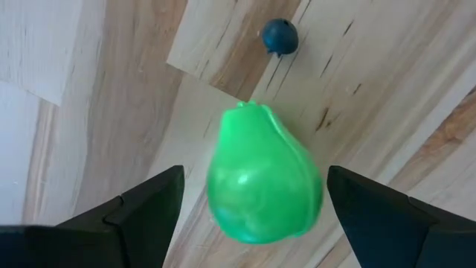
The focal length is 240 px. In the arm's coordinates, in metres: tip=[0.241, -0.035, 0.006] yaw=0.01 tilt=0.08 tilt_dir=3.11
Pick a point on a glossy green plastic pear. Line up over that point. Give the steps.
Glossy green plastic pear: pixel (260, 179)
Where the gripper would land: (262, 178)
Gap right in the image ≈ 0.000 m
Gap up in the image ≈ 0.009 m
Image right, in the arm's axes = (cos(yaw), sin(yaw)) = (cos(0.01), sin(0.01)) = (1.000, 0.010)
Image up, in the arm's axes = (-sin(yaw), cos(yaw)) = (-0.010, 1.000)
Move = gap right × image right + gap up × image up = 0.000 × (1.000, 0.010) + 0.009 × (-0.010, 1.000) = (0.000, 0.009) m
Target = tip + move = (0.241, -0.035) + (0.000, 0.009) = (0.241, -0.026) m
Distance to move = √(0.000² + 0.009²) = 0.009 m
Lined up already (within 0.02 m)? 0.009 < 0.02, so yes
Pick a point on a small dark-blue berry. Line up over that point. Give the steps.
Small dark-blue berry: pixel (280, 36)
Where the gripper would land: (262, 178)
Gap right in the image ≈ 0.007 m
Gap up in the image ≈ 0.060 m
Image right, in the arm's axes = (cos(yaw), sin(yaw)) = (cos(0.01), sin(0.01)) = (1.000, 0.010)
Image up, in the arm's axes = (-sin(yaw), cos(yaw)) = (-0.010, 1.000)
Move = gap right × image right + gap up × image up = 0.007 × (1.000, 0.010) + 0.060 × (-0.010, 1.000) = (0.006, 0.060) m
Target = tip + move = (0.241, -0.035) + (0.006, 0.060) = (0.247, 0.025) m
Distance to move = √(0.006² + 0.060²) = 0.060 m
Lined up already (within 0.02 m)? 0.060 ≥ 0.02, so no
